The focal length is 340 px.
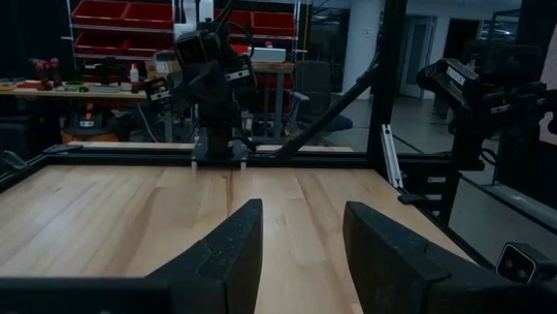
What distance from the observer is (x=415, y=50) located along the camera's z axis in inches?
192.12

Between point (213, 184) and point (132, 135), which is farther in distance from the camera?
point (132, 135)

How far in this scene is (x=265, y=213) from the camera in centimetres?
54.2

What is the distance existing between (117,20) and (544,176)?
4297 millimetres

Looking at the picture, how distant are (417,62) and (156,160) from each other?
196.65 inches

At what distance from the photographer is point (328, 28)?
15.005 feet

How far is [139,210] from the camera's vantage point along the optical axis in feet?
1.717

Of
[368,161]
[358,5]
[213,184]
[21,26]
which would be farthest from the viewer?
[358,5]

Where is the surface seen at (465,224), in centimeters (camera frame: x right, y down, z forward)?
(135.5, 49.0, 240.1)

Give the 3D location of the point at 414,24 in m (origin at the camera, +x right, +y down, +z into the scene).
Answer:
(1.947, -1.903, 4.785)

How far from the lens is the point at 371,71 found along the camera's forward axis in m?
0.715

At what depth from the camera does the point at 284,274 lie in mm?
395

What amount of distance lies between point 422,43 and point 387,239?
5.472 m

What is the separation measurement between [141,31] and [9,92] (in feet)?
5.011

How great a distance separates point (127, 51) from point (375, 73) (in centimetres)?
338.5

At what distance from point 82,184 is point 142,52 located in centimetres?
327.3

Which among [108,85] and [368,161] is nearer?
[368,161]

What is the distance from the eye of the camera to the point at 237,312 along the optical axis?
2.66 inches

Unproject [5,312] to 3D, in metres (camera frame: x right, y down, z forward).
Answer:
(-0.029, 0.016, 0.035)

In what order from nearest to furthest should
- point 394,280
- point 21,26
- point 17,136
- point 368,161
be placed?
1. point 394,280
2. point 368,161
3. point 17,136
4. point 21,26

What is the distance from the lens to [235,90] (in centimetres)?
55.0

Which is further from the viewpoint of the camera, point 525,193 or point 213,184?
point 525,193

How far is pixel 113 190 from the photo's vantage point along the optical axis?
1.917ft
